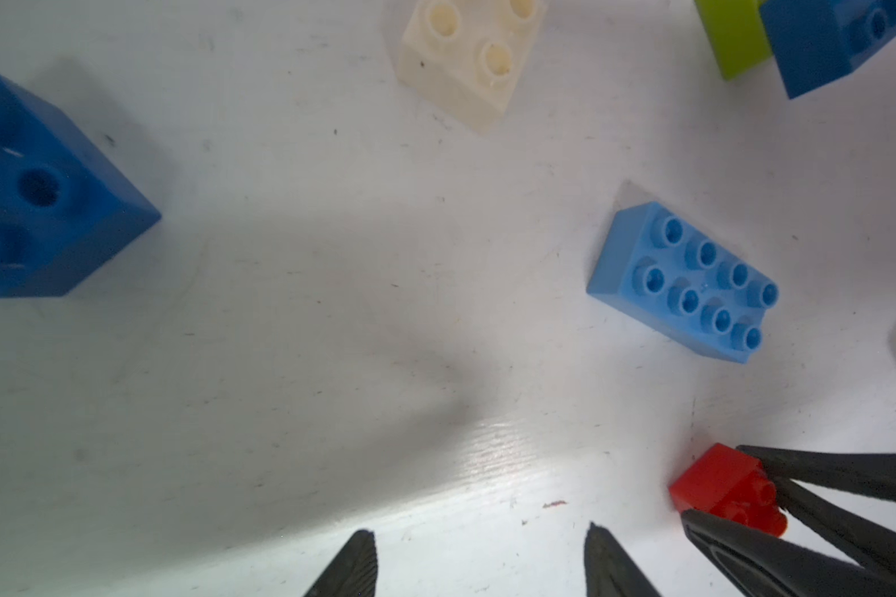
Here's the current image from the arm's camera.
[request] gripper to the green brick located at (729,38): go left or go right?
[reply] right
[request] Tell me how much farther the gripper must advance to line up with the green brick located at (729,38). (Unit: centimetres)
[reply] 10.7
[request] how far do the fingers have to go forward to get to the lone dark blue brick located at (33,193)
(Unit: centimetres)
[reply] 2.2
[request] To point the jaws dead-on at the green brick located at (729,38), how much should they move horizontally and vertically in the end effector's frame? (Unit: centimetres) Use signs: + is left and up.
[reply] -8.9, 11.5
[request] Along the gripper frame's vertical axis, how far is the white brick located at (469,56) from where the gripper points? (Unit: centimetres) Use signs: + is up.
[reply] 10.4
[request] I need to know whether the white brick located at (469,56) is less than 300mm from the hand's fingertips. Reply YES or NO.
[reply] YES
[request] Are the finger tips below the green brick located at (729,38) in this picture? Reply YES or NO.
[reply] YES
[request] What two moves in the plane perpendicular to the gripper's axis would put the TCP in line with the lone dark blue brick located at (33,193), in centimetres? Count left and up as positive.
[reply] 9.6, 7.6
